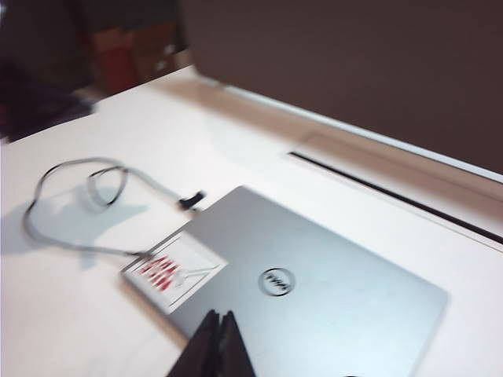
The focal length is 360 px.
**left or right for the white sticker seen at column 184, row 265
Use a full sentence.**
Relative to the end effector, the white sticker seen at column 184, row 265 falls on the left.

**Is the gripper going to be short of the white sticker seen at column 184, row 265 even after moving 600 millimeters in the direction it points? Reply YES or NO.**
NO.

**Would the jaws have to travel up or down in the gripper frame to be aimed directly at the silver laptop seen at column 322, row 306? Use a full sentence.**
In the gripper's frame, pointing straight at the silver laptop seen at column 322, row 306 requires the gripper to move down.

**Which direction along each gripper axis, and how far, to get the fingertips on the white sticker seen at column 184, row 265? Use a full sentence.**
The TCP reaches the white sticker seen at column 184, row 265 after a tool-frame translation of 87 millimeters left, 237 millimeters down and 268 millimeters forward.

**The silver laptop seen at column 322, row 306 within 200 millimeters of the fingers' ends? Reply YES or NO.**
NO.

